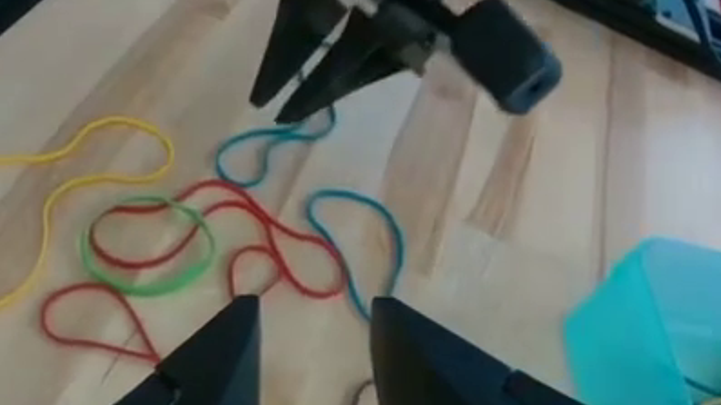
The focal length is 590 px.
Q: Tell me the distance between the camera and point column 580, row 267.
A: Approx. 14.5 in.
Q: How far do you reckon point column 187, row 380 is from point column 580, row 267?
A: Approx. 13.1 in.
Q: I want to know how far point column 173, row 82 is from the camera.
A: Approx. 13.2 in.
Q: the depth at point column 187, row 380?
A: Approx. 2.7 in.
Q: What depth would a depth sensor at the camera report for point column 238, row 382?
A: Approx. 2.8 in.
